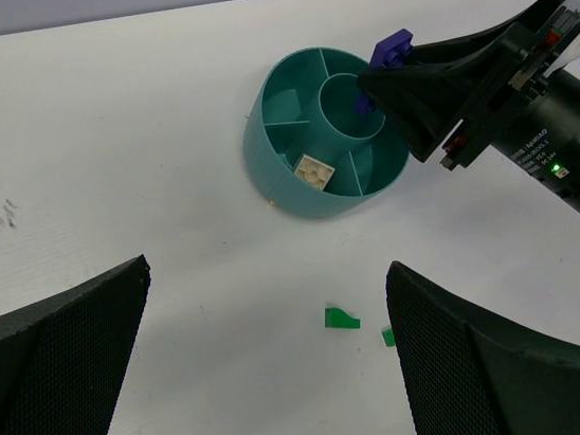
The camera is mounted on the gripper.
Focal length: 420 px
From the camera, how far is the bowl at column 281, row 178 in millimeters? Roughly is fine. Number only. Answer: 358
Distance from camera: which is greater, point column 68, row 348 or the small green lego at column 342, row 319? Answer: small green lego at column 342, row 319
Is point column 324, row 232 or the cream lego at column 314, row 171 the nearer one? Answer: cream lego at column 314, row 171
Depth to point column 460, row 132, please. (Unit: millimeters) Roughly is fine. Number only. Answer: 262
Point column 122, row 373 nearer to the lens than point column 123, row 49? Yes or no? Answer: yes
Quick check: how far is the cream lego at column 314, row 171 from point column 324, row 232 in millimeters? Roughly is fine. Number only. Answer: 87
